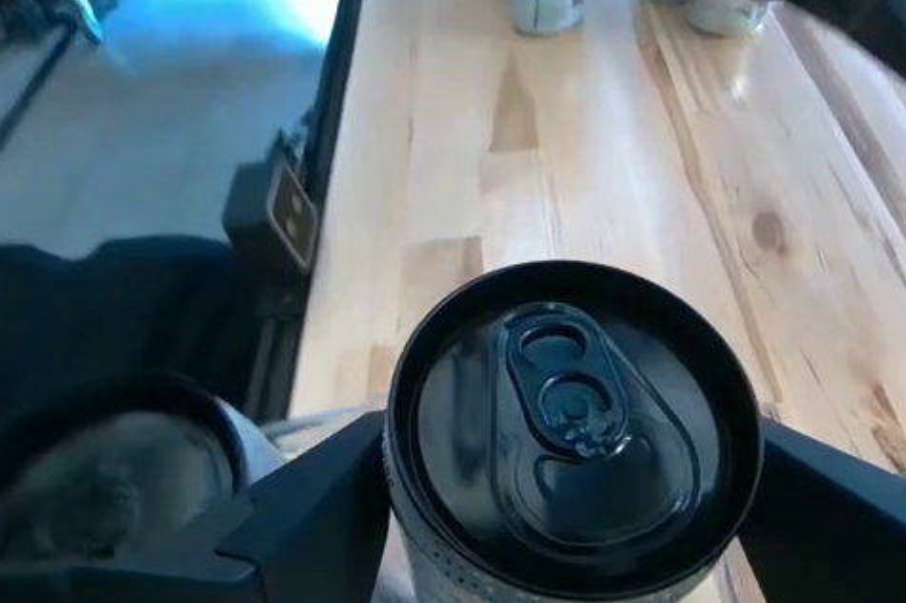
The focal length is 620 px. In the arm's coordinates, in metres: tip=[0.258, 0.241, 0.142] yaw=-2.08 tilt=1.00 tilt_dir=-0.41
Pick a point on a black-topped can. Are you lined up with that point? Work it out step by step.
Black-topped can: pixel (573, 434)
Where the gripper would land if lowered vertically: (567, 438)
Gap right in the picture ≈ 0.001 m
Gap up in the picture ≈ -0.011 m
Picture right, in the arm's axes = (cos(yaw), sin(yaw)) = (cos(-2.08), sin(-2.08)) = (-0.487, -0.873)
Picture up, in the arm's axes = (-sin(yaw), cos(yaw)) = (0.873, -0.487)
Move = gap right × picture right + gap up × picture up = 0.001 × (-0.487, -0.873) + (-0.011) × (0.873, -0.487) = (-0.010, 0.004) m
New position = tip + move = (0.258, 0.241) + (-0.010, 0.004) = (0.248, 0.245) m
Distance to move = √((-0.010)² + 0.004²) = 0.011 m
Lined up (within 0.02 m)? 0.011 < 0.02, so yes
